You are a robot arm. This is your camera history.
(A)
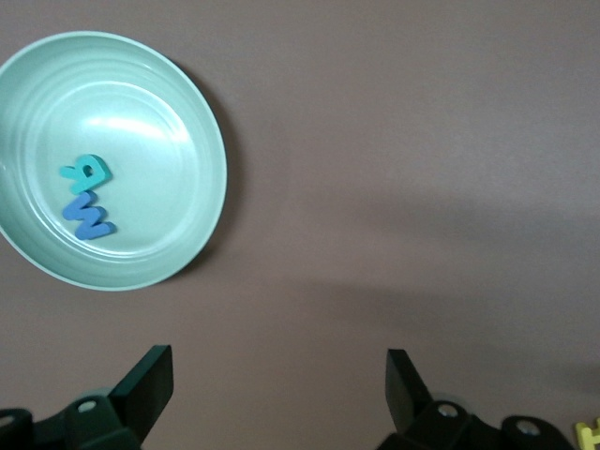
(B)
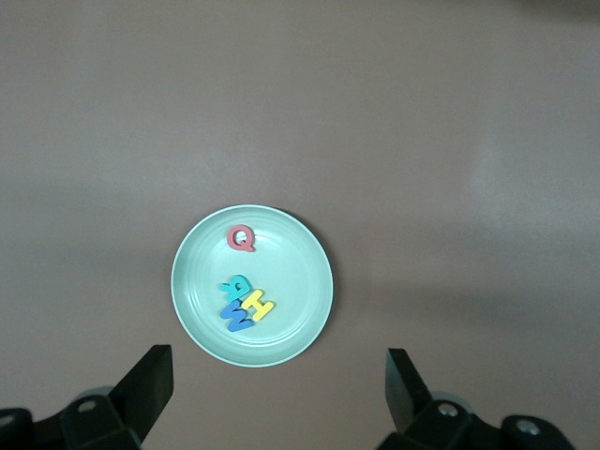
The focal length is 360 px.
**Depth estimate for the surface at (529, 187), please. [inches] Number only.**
17

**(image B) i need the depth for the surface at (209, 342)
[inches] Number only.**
18

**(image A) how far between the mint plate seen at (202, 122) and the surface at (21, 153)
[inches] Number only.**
6

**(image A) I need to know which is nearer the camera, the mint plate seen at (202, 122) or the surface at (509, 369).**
mint plate seen at (202, 122)

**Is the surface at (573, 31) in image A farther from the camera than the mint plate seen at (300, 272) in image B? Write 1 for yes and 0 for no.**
0

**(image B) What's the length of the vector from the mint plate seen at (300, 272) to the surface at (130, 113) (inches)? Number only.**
12

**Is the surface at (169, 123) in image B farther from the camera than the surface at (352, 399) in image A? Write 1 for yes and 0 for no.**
1

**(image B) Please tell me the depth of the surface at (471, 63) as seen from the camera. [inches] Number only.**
17

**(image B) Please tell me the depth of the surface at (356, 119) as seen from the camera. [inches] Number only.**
17

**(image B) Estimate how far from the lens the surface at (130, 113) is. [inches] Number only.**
18

